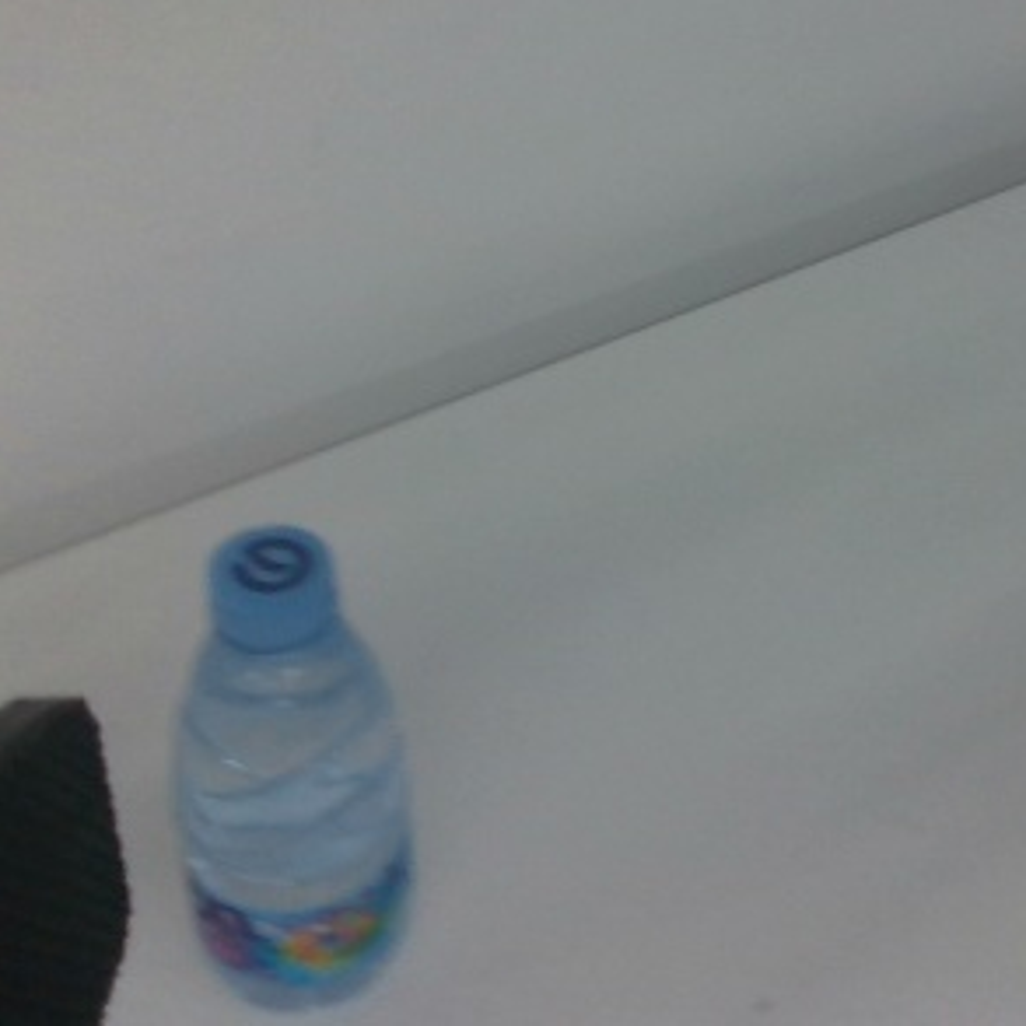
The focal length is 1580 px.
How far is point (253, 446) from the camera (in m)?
0.731
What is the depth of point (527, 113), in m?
0.716
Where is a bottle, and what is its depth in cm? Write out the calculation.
Location: (292, 786)
Endpoints: (176, 766), (404, 766)
Apparent span = 404 − 176 = 228 px
True span ≈ 6.2 cm
Distance = focal length × true span ÷ apparent span = 1580 × 6.2 ÷ 228 = 43.0 cm
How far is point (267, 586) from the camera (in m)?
0.392
